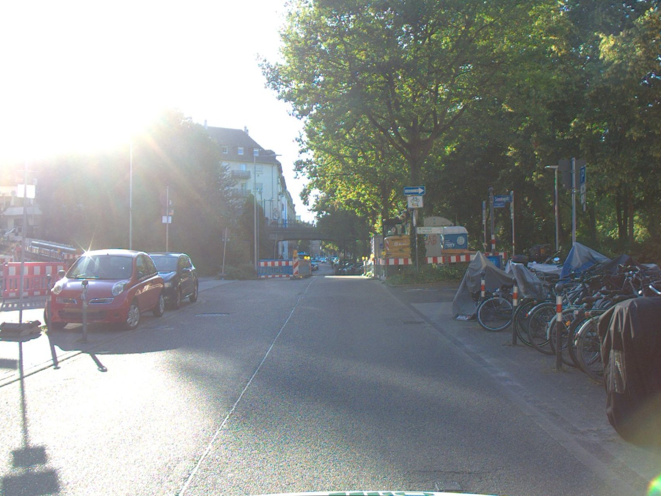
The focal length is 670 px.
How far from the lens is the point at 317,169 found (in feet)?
136

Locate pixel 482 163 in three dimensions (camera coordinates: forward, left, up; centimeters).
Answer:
(4049, -931, 495)

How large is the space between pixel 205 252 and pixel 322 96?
82.9ft

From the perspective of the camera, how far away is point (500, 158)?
134 feet

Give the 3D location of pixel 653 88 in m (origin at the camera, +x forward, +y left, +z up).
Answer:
(28.60, -14.02, 6.61)

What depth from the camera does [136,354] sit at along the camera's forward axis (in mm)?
10371

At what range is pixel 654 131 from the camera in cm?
2727

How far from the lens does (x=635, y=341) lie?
521 centimetres

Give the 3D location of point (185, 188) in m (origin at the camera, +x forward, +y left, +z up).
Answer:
(41.88, 9.04, 3.53)

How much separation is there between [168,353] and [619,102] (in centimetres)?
2463

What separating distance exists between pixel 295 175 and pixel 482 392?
3368cm

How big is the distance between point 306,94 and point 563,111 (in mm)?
16423

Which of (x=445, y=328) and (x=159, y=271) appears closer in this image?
(x=445, y=328)

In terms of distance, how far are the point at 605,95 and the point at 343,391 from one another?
25.0 meters

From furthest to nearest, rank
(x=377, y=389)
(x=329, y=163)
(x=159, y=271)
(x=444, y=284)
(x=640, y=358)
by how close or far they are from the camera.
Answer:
1. (x=329, y=163)
2. (x=444, y=284)
3. (x=159, y=271)
4. (x=377, y=389)
5. (x=640, y=358)

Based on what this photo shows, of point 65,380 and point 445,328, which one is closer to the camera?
point 65,380

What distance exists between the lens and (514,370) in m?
8.38

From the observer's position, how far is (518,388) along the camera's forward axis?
742cm

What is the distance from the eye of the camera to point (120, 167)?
144ft

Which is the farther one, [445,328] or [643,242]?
[643,242]

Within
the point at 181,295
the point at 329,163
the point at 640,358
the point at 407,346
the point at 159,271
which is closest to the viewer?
the point at 640,358

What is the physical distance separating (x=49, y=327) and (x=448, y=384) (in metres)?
9.49

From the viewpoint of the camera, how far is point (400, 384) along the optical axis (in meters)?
7.56
